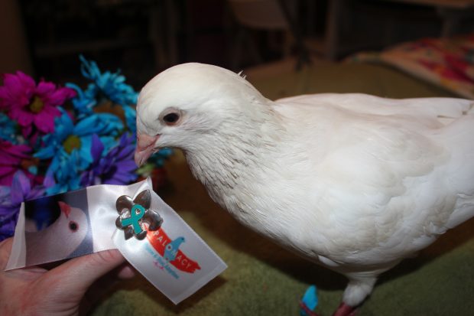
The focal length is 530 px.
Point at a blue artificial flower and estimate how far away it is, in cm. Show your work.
Pixel: (75, 148)
Edges: (47, 191), (106, 113)
Span in pixels = √((106 - 47)² + (191 - 113)²) = 98 px
Physical span ≈ 5.2 cm
Distance from the camera = focal length · physical span / span in pixels = 530 · 5.2 / 98 = 28.1 cm
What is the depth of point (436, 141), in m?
0.25
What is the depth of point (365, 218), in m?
0.23
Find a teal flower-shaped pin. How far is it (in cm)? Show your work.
Pixel: (137, 216)
Edges: (125, 195), (146, 235)
Span in pixels = √((146 - 125)² + (235 - 195)²) = 45 px
Physical span ≈ 2.0 cm
Distance from the camera = focal length · physical span / span in pixels = 530 · 2.0 / 45 = 23.6 cm
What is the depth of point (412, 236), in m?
0.25
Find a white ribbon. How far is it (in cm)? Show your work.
Pixel: (100, 232)
Edges: (19, 217), (225, 265)
Span in pixels = √((225 - 19)² + (265 - 217)²) = 212 px
Physical span ≈ 9.5 cm
Distance from the camera = focal length · physical span / span in pixels = 530 · 9.5 / 212 = 23.8 cm
